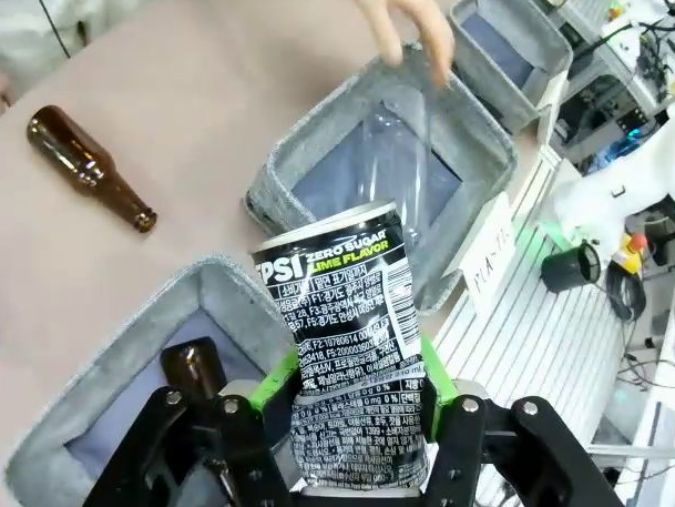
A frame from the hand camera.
depth from camera for the surface at 543,275
(Unit: cm) Answer in JSON. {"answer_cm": 73.3}
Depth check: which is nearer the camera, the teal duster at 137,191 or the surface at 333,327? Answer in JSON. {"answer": null}
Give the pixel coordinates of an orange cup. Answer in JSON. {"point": null}
Camera-to-BOTTLE basket at 113,352 range, in cm? Answer in JSON. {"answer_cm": 27.5}
